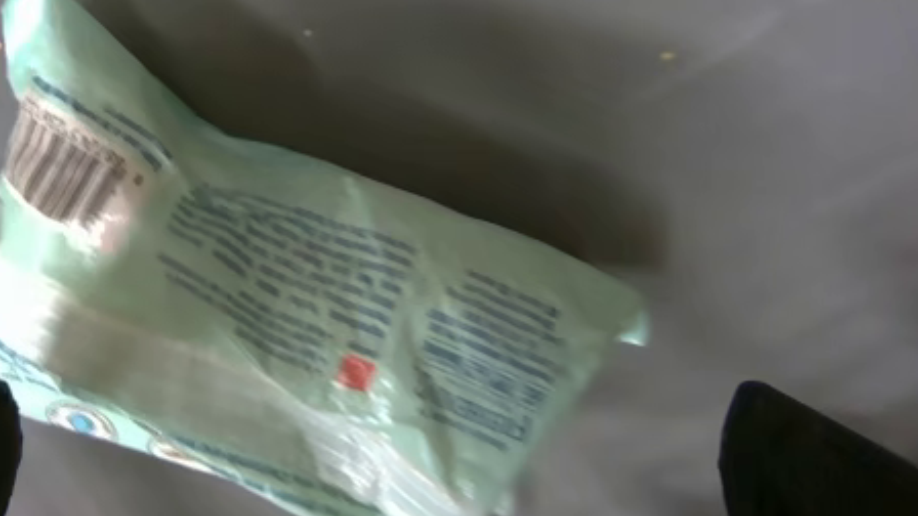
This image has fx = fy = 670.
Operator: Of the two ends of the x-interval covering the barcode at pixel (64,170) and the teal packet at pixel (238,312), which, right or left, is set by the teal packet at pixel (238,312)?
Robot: right
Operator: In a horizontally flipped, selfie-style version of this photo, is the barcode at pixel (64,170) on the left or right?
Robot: right
